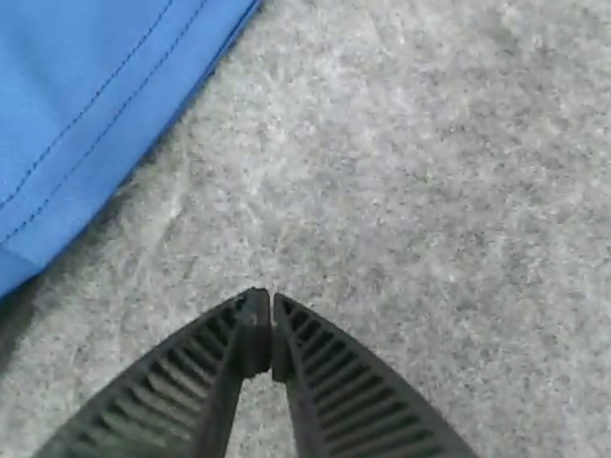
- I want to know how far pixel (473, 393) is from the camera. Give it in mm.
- roughly 145 mm
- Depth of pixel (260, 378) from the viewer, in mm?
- roughly 143 mm
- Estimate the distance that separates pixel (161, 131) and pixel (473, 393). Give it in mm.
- roughly 108 mm
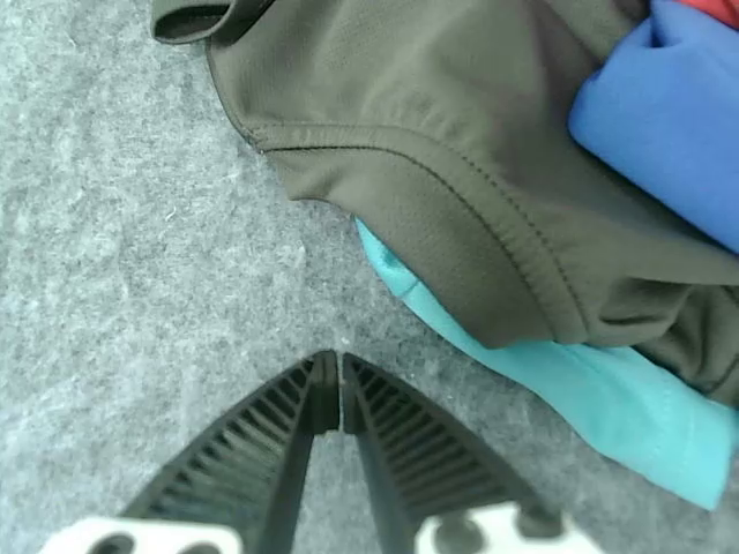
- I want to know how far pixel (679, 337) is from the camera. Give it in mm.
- roughly 135 mm
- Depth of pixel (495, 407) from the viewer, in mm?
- roughly 152 mm
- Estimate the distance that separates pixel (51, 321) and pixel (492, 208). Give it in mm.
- roughly 129 mm
